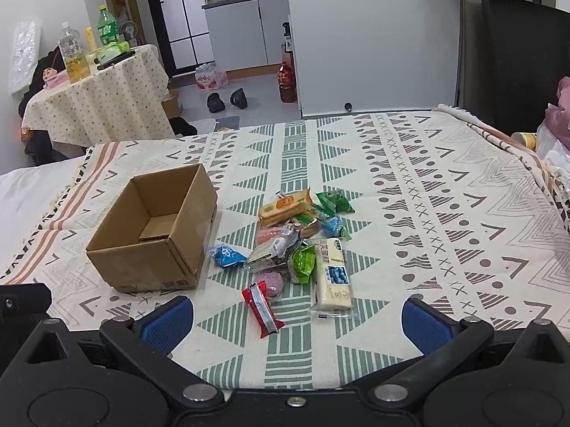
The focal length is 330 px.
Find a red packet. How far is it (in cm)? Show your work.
Pixel: (256, 294)
Opposite edges: (252, 284), (273, 333)
Size in pixels = sqrt((273 - 252)^2 + (333 - 284)^2) = 53 px
True size: about 6.7 cm
Depth = focal length * true size / size in pixels = 330 * 6.7 / 53 = 41.7 cm
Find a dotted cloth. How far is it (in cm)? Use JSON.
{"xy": [116, 103], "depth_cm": 94.5}
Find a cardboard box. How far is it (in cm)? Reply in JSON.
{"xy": [169, 257], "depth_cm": 39.2}
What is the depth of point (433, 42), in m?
1.46
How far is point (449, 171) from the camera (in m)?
0.59
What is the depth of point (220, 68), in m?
2.71
